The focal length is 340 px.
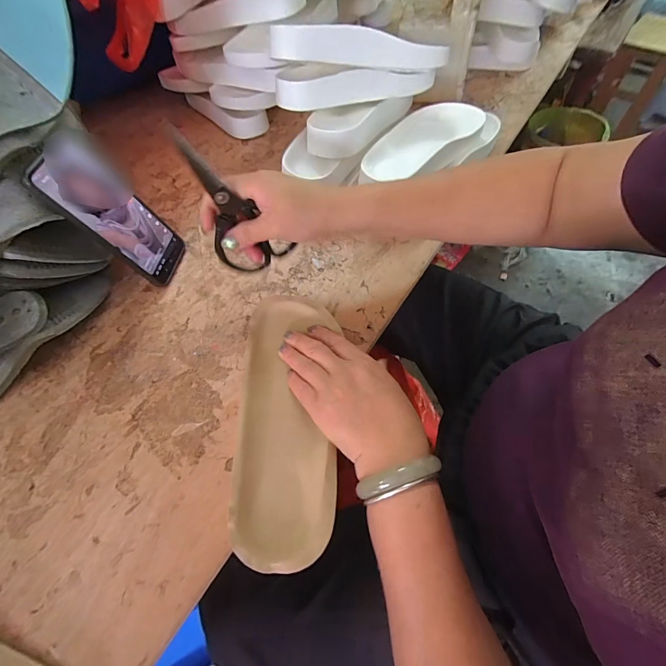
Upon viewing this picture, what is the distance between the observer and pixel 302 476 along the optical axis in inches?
11.21

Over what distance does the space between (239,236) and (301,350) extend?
0.125 metres

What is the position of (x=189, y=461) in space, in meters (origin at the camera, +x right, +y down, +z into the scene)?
(-0.135, 0.121, 0.325)

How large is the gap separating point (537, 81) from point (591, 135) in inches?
36.47

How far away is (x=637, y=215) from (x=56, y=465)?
55.6 cm

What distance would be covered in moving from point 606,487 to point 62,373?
1.592 feet

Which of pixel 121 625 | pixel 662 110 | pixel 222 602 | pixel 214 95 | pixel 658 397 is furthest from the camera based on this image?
pixel 662 110

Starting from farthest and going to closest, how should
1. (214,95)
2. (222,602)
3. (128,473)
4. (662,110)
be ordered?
(662,110) → (214,95) → (222,602) → (128,473)

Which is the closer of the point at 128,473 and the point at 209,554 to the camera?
the point at 209,554

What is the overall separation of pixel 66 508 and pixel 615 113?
221.2 centimetres

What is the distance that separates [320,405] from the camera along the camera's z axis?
28.8 cm

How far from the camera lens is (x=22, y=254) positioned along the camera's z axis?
34.7cm

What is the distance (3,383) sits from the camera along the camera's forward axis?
0.360m

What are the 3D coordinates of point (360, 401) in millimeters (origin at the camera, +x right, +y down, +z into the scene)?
(23, 56, 283)

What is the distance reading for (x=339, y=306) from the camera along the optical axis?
0.408 m

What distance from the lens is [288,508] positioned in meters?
0.272

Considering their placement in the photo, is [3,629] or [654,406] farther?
[3,629]

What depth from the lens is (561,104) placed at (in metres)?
1.340

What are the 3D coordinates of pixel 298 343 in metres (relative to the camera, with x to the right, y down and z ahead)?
(-0.034, 0.011, 0.342)

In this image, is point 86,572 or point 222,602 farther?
point 222,602

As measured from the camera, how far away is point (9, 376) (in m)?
0.361

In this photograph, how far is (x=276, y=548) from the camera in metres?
0.258

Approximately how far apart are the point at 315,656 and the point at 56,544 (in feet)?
0.900
